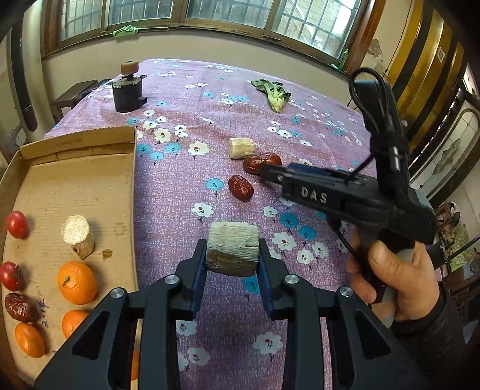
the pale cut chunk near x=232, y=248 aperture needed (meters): 0.029
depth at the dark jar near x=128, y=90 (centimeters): 24.5
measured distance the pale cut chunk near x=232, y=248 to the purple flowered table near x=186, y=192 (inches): 4.6
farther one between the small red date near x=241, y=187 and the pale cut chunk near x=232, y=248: small red date
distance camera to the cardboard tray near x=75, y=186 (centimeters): 16.0
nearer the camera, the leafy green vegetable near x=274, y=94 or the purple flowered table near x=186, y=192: purple flowered table
